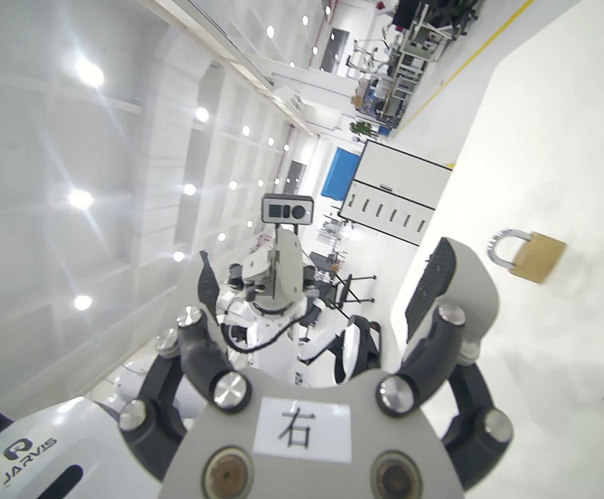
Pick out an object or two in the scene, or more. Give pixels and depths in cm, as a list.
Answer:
- brass padlock (538,258): 19.9 cm
- white table (542,141): 25.4 cm

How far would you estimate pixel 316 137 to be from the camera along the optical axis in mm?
6116

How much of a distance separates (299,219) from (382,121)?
6.156 metres

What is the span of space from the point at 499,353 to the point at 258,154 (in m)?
5.866

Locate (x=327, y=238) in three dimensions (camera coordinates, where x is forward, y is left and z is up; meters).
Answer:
(5.613, -0.542, -0.016)

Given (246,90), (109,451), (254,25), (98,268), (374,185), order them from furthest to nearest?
(246,90) → (254,25) → (98,268) → (374,185) → (109,451)

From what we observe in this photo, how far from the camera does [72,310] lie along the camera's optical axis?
2765 mm

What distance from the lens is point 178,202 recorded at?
3.862 meters

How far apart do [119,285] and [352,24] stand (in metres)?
7.697

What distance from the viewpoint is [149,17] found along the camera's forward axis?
2.380m

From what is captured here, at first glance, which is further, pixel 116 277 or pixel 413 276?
pixel 116 277

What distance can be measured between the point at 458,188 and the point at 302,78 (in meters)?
5.608

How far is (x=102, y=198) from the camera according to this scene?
8.938 ft

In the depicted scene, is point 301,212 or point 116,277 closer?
point 301,212

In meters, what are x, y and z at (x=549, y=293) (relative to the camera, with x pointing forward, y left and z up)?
(0.196, -0.228, -0.053)

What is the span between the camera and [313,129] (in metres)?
6.116

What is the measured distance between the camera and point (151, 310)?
402.8 centimetres

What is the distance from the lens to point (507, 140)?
1.075 ft
